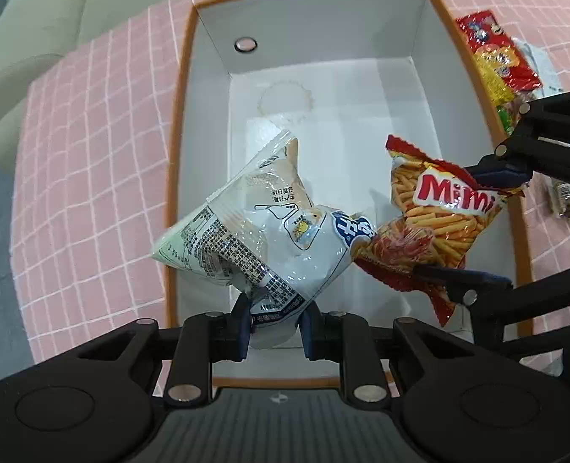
[INFO] nearest to cam (pixel (212, 198)|pixel (502, 112)): pixel (212, 198)
[INFO] viewer distance to pixel (522, 353) (millimeters): 85
[INFO] pixel (262, 231) z distance from camera (millimeters): 124
[INFO] camera range gap pixel (254, 116) over pixel (322, 415) (millimeters): 254
[INFO] pixel (502, 112) to pixel (254, 116) straight line (millimeters): 262
[INFO] pixel (218, 205) distance to camera (millimeters): 130
[INFO] pixel (262, 231) to pixel (212, 198) straight line (millimeters): 28
[INFO] direct distance pixel (322, 415)–pixel (218, 205) (millimeters): 96
